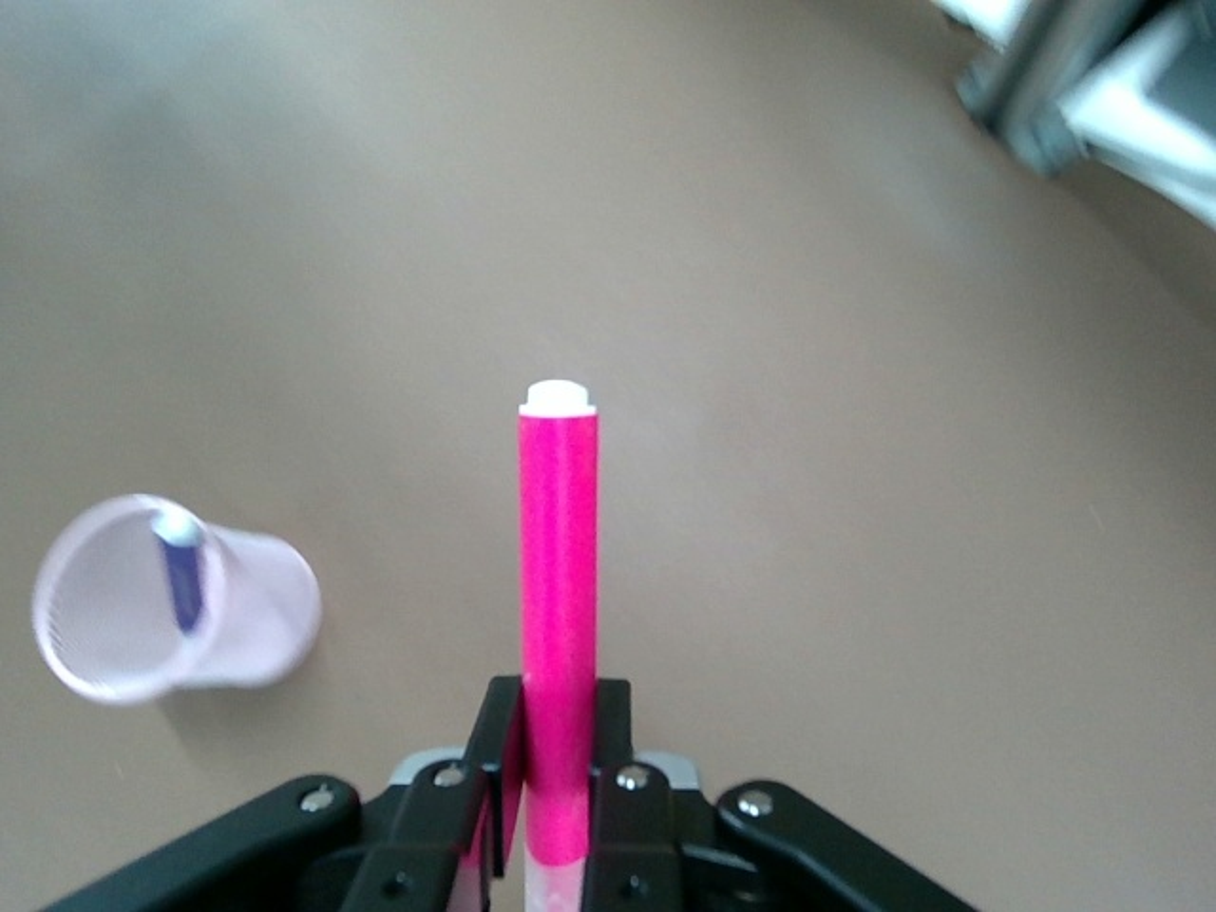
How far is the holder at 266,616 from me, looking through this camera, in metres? 0.385 m.
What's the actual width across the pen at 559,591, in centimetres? 1.5 cm.
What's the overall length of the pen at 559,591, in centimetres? 9.4 cm.
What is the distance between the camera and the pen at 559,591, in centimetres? 13.8 cm.
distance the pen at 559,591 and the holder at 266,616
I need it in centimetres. 30.6 cm.
